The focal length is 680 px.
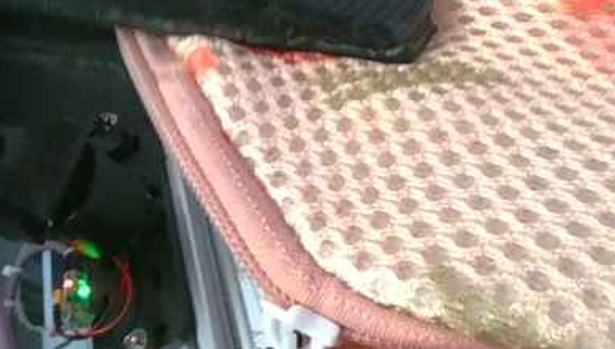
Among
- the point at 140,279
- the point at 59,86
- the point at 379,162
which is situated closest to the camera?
the point at 379,162

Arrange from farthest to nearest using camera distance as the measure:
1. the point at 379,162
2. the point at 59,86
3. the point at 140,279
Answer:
the point at 140,279, the point at 59,86, the point at 379,162

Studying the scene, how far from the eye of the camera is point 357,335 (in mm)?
78

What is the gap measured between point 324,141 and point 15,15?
0.168 ft

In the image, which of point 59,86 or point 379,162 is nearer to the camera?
point 379,162

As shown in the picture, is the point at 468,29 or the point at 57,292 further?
the point at 57,292

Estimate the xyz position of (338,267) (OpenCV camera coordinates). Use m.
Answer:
(0.003, 0.011, 0.079)

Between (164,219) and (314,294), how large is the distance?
372 millimetres

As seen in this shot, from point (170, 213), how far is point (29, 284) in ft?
0.418

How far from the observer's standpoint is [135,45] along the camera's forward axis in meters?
0.096

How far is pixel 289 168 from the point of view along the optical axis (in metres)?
0.085

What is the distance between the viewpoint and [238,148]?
0.286 feet

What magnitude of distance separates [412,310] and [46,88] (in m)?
0.068

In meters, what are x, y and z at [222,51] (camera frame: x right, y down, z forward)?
(-0.012, -0.017, 0.093)

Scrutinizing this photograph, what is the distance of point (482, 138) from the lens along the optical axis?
3.40 inches

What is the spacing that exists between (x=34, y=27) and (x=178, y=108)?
0.097 ft

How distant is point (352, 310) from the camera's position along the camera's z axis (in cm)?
7.8

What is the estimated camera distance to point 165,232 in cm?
43.3

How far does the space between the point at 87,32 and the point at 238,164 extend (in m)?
0.034

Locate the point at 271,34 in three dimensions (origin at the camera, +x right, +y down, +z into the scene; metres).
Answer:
(-0.005, -0.019, 0.091)

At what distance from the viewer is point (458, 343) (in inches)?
2.91

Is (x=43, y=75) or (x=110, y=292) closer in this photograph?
(x=43, y=75)

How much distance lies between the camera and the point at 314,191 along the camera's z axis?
0.083 meters
